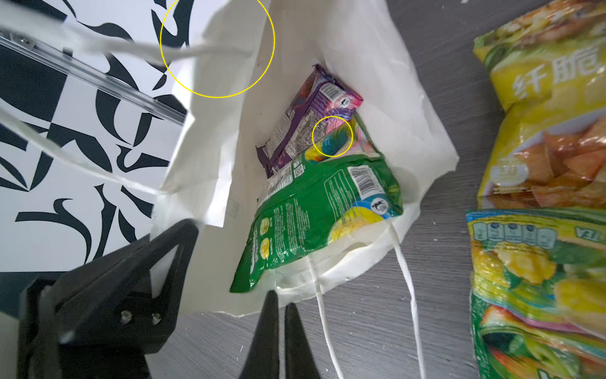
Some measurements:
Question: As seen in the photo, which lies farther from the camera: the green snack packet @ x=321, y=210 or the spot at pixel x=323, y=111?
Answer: The spot at pixel x=323, y=111, I'd say.

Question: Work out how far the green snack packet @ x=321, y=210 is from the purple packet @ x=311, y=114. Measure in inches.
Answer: Best guess: 4 inches.

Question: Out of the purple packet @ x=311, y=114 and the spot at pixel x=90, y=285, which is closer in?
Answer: the spot at pixel x=90, y=285

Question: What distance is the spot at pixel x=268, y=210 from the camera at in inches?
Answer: Around 9 inches.

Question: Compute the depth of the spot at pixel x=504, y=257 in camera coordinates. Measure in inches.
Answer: I'd say 6 inches.

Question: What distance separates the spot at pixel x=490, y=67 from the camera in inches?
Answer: Depth: 6 inches.

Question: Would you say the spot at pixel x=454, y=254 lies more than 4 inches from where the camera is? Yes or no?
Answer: Yes.

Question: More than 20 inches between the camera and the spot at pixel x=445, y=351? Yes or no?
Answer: No.

